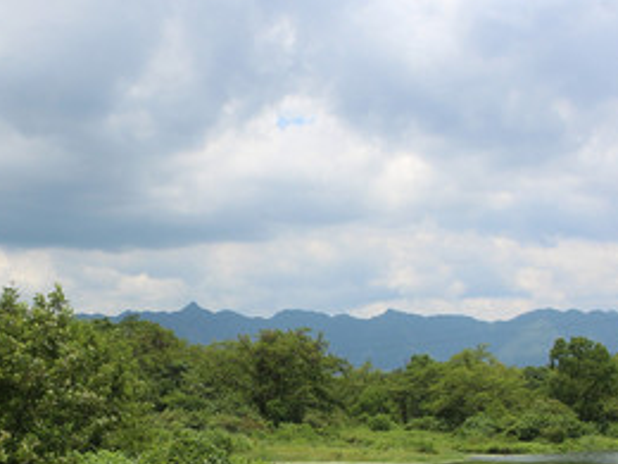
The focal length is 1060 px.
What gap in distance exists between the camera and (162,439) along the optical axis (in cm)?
2904

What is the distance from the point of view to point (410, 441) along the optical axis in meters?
77.0

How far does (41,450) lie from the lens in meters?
23.3

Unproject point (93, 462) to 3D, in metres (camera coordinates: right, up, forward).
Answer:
(-4.98, -5.37, 23.80)

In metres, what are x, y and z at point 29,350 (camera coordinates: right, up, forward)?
(-6.65, -2.82, 24.44)

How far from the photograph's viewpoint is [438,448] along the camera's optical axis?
7422cm

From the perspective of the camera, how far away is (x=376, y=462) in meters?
59.0

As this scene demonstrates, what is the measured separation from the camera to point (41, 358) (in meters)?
24.6

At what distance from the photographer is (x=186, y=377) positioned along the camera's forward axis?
7423cm

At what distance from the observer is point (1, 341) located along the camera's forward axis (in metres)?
24.1

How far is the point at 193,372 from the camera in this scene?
76.6 meters
